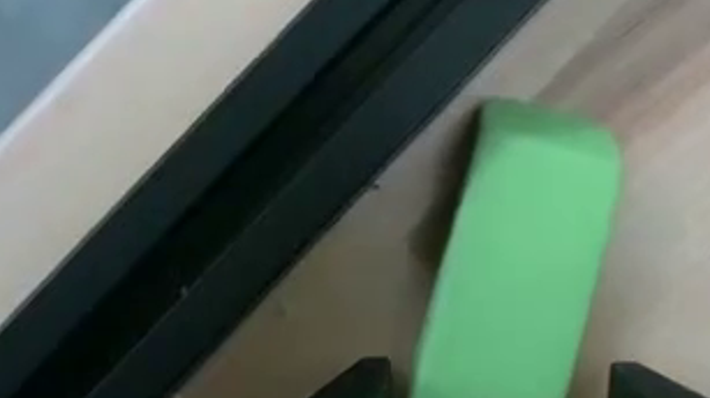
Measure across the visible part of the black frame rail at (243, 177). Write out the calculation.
Actual span ≈ 2.2 cm
Edges: (192, 128), (313, 243)
Span in the image = √((313 − 192)² + (243 − 128)²) = 167 px
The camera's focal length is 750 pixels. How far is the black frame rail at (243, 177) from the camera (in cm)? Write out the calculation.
Distance from the camera = focal length × actual span / span in the image = 750 × 2.2 / 167 = 9.9 cm
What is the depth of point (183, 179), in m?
0.10
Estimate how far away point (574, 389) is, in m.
0.11
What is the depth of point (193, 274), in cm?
9.9
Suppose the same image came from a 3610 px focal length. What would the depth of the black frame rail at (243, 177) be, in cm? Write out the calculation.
Distance from the camera = focal length × actual span / span in the image = 3610 × 2.2 / 167 = 47.6 cm
